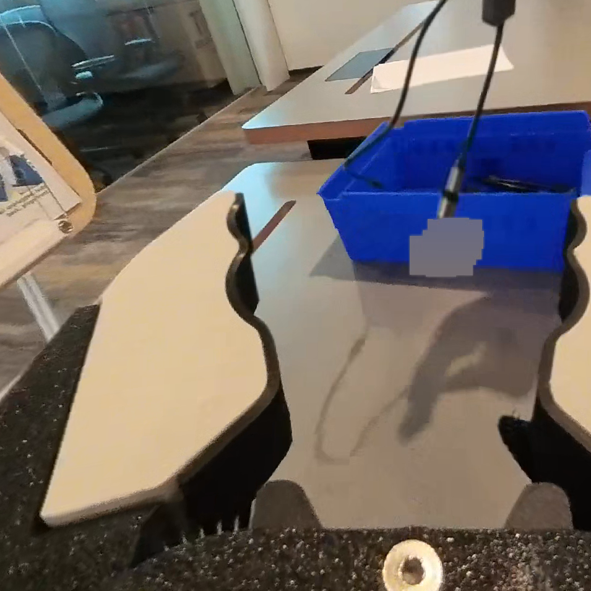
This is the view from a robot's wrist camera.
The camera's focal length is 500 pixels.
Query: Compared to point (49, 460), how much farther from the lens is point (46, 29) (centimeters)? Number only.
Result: 330.8
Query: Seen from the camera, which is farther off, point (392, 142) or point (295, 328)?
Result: point (392, 142)
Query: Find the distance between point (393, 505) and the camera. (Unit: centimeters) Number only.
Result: 36.5
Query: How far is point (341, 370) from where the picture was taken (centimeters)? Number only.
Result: 48.4
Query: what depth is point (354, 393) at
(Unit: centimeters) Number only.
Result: 45.6
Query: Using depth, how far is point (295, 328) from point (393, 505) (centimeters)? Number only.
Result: 23.1
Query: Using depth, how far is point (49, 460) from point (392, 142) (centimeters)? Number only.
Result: 68.5
